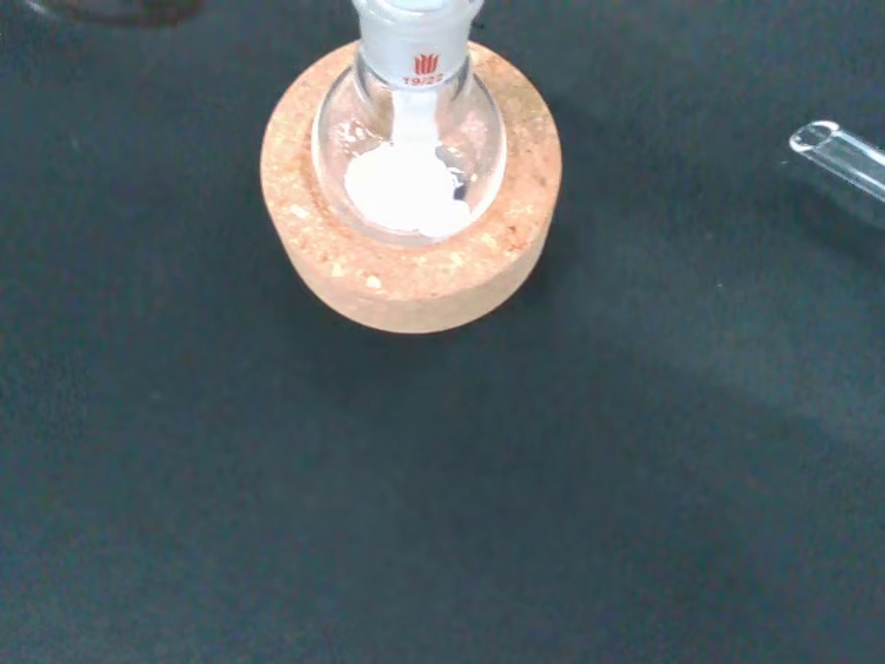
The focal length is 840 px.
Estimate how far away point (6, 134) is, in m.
0.250
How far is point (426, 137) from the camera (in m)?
0.194
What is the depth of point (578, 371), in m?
0.232
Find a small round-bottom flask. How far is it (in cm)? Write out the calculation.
Pixel: (410, 141)
Opposite edges: (314, 122), (502, 122)
Size in the image = 502 − 314 = 188 px
Real size ≈ 4.7 cm
Depth = focal length × real size / size in the image = 840 × 4.7 / 188 = 21.0 cm
